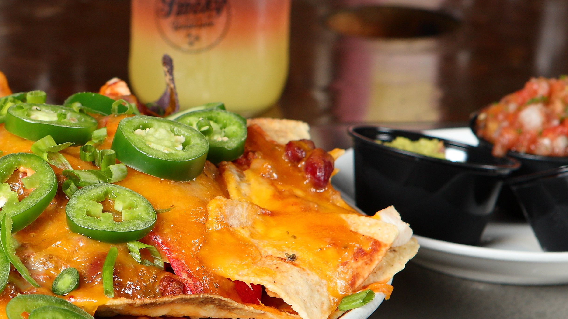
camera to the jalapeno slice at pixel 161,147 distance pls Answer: 44.6 cm
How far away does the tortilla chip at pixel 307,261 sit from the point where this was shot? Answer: 42.3 cm
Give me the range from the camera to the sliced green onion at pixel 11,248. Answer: 40.4 cm
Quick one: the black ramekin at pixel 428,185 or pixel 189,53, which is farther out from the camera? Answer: Pixel 189,53
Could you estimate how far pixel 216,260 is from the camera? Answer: 42.1 cm
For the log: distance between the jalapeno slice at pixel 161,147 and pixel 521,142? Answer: 21.5 cm
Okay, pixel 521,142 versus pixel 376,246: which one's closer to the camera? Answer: Pixel 376,246
